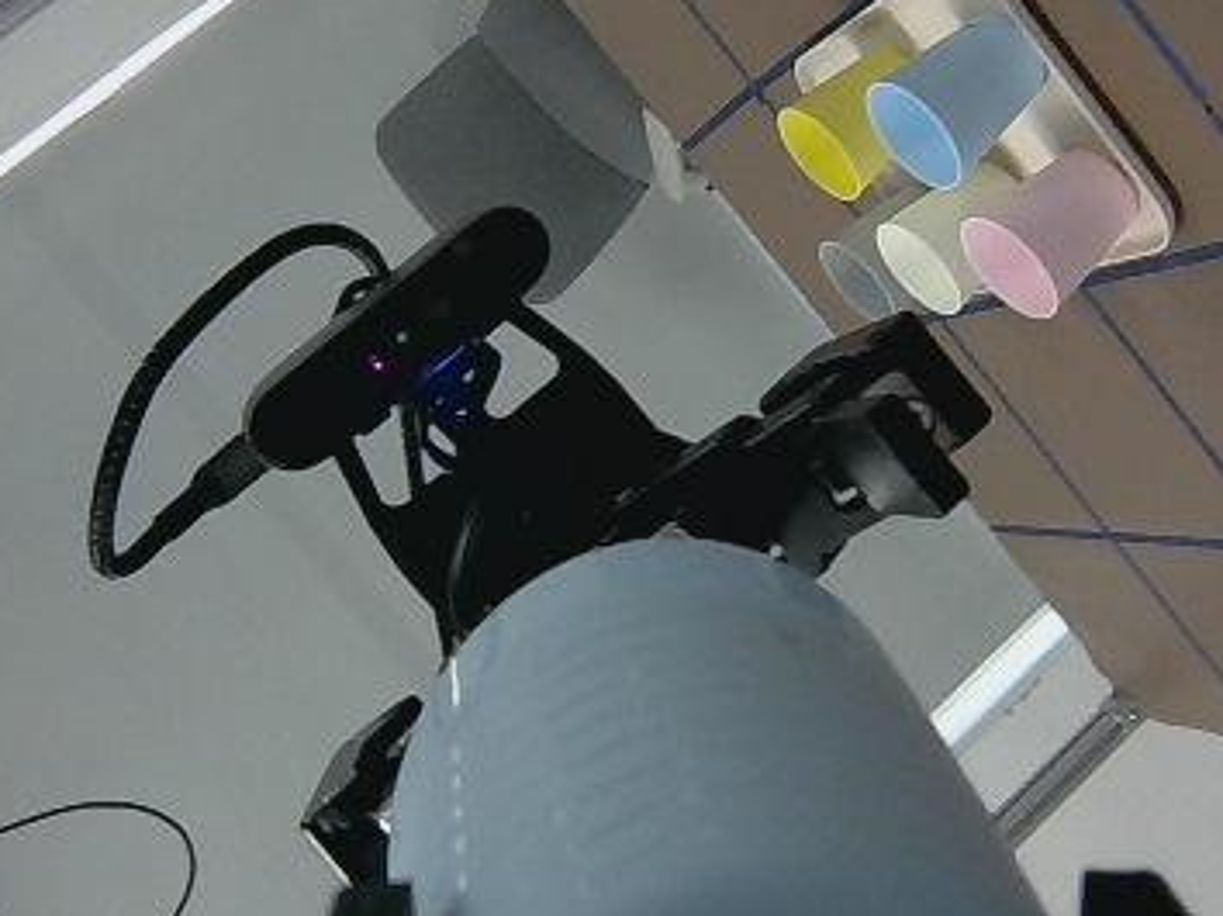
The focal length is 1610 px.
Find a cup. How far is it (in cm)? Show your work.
Pixel: (1031, 243)
Opposite edges: (990, 290), (1105, 160)
Apparent size = √((1105 − 990)² + (290 − 160)²) = 174 px
Real size ≈ 10.0 cm
Depth = focal length × real size / apparent size = 1610 × 10.0 / 174 = 92.5 cm
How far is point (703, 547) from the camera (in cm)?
20.3
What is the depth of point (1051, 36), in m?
0.920
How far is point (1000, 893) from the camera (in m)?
0.145
